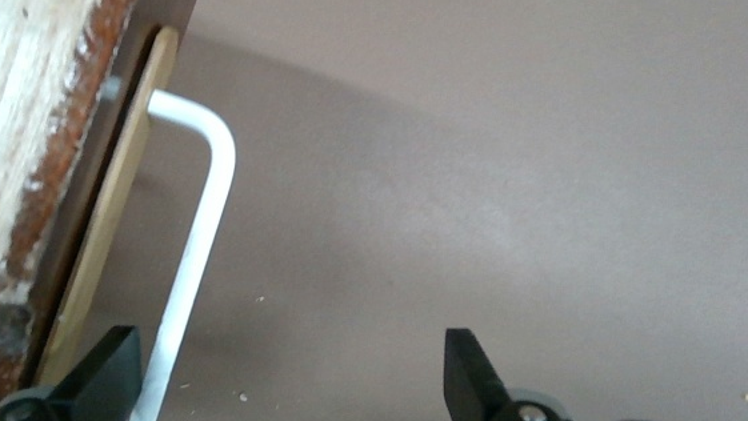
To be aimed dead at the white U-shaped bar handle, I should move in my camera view up.
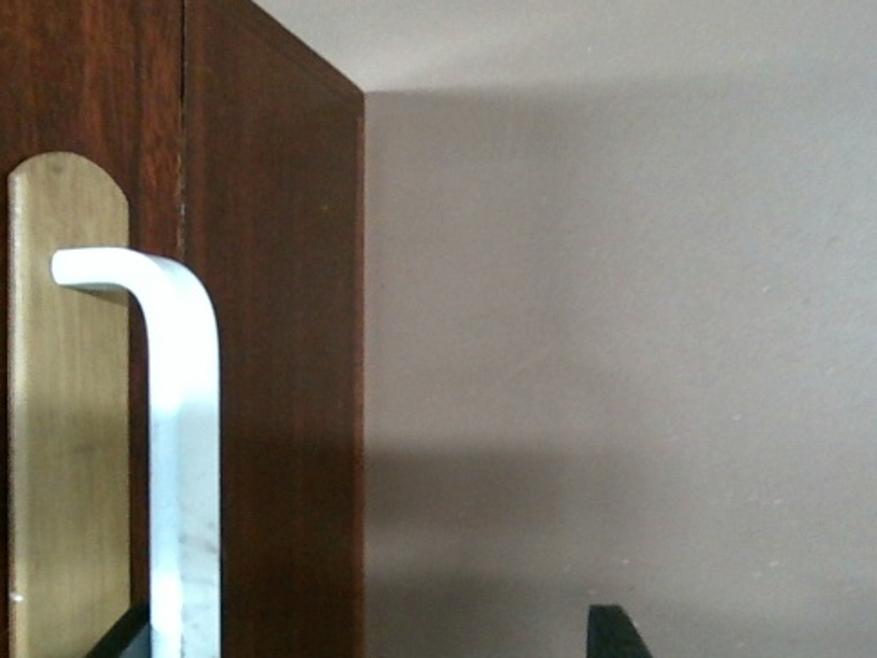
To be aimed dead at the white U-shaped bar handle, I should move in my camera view up.
